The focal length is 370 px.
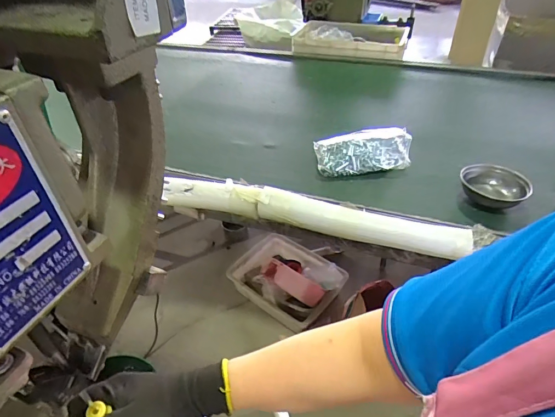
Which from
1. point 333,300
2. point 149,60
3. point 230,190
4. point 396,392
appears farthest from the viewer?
point 333,300

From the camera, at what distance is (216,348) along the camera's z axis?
1.791m

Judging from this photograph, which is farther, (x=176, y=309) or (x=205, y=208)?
(x=176, y=309)

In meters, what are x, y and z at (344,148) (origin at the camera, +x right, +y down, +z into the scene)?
(0.194, -0.173, 1.071)

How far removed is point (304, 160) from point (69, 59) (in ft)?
3.185

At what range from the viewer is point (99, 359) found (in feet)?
0.995

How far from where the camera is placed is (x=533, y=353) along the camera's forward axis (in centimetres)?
18.9

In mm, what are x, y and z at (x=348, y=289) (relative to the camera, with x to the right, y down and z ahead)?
(398, 455, 2075)

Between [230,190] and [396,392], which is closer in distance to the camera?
[396,392]

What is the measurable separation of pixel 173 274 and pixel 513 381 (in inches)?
73.55

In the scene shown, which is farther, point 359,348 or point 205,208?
point 205,208

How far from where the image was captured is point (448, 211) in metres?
0.996

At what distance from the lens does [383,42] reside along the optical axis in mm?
2085

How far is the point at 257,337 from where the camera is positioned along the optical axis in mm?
1857

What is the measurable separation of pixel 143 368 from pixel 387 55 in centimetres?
190.0

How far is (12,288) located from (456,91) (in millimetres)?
1729

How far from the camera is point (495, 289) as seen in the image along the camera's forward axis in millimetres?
242

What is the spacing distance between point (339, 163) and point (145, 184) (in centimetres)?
82.1

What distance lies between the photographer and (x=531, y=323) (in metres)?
0.202

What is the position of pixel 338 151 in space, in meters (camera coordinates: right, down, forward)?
(0.176, -0.165, 1.065)

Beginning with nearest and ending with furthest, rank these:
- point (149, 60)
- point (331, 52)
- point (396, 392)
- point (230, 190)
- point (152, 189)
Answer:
point (149, 60) < point (152, 189) < point (396, 392) < point (230, 190) < point (331, 52)

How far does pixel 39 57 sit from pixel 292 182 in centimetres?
94.7

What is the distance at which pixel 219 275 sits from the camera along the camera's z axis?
79.10 inches
